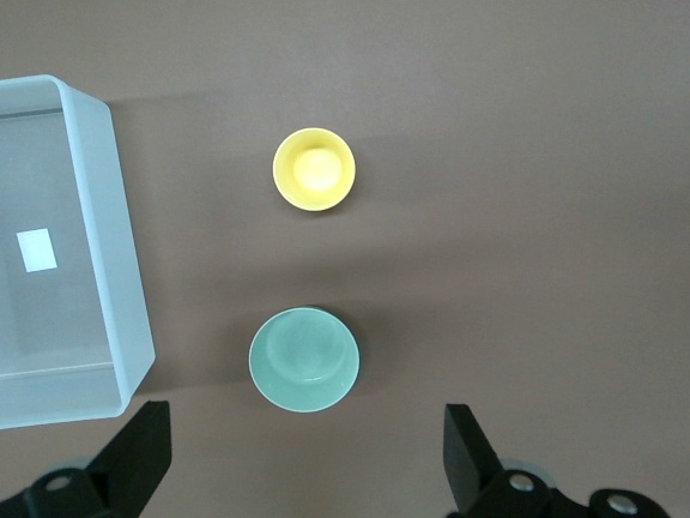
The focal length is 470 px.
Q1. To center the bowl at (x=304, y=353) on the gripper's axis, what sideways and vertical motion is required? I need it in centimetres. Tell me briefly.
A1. Move 3.1 centimetres left and 11.0 centimetres down.

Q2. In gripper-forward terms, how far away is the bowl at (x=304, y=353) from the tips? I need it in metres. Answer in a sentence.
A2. The approach depth from the fingertips to the bowl at (x=304, y=353) is about 0.376 metres.

